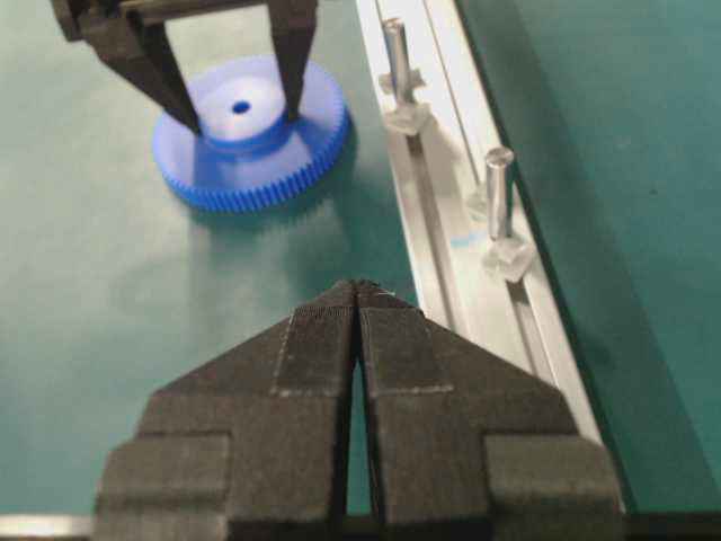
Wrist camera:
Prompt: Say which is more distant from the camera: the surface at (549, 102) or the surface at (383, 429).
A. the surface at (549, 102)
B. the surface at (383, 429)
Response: A.

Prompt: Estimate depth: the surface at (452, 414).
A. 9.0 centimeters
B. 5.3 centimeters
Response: A.

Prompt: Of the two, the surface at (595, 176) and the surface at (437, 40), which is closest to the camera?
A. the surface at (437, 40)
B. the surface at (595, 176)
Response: B.

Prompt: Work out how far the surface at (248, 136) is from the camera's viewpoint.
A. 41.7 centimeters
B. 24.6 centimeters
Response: A.

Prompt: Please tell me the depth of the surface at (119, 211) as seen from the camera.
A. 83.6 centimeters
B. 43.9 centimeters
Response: B.

